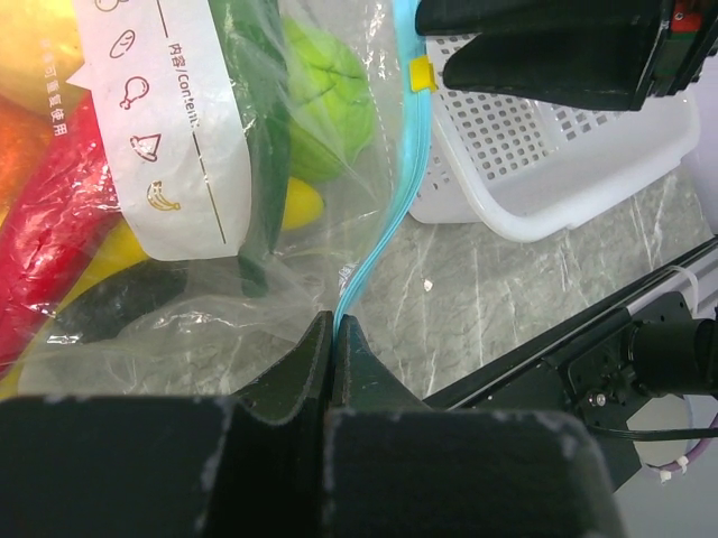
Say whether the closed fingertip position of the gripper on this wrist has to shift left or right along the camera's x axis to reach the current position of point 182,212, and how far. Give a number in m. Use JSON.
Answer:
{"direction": "left", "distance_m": 0.056}

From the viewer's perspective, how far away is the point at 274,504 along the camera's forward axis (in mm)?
56

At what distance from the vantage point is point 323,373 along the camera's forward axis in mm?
95

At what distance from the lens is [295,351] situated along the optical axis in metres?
0.107

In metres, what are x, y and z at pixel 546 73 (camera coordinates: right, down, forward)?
(0.080, -0.083, 0.183)

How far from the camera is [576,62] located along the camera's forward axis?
7.03 inches

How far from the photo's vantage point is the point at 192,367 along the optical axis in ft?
0.801

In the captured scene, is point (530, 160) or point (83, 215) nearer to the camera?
point (83, 215)

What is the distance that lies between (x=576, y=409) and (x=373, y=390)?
33.5cm

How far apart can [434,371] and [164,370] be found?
6.99 inches

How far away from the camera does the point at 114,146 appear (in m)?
0.149

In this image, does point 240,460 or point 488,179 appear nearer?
point 240,460

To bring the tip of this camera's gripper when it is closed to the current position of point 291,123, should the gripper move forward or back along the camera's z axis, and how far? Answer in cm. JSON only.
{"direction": "forward", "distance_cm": 2.0}

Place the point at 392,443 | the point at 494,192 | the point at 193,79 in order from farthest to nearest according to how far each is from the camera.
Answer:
1. the point at 494,192
2. the point at 193,79
3. the point at 392,443

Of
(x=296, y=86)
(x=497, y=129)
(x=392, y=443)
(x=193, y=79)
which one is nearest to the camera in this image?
(x=392, y=443)

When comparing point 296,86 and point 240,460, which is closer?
point 240,460

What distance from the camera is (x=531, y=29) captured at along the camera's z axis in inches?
5.79

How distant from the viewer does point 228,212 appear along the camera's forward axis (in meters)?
0.160

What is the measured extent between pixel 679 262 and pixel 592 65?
399mm

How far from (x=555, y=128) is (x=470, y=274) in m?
0.175

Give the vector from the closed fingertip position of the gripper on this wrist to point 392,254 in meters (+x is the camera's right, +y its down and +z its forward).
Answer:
(0.031, -0.030, 0.167)

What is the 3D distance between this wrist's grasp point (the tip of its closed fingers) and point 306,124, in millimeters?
82

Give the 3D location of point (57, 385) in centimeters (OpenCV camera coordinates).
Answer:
(-15.0, 5.7, 21.7)

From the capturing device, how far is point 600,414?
362 millimetres

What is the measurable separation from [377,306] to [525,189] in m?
0.149

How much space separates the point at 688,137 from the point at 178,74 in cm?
36.0

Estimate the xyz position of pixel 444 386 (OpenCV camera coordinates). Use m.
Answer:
(0.063, 0.082, 0.314)
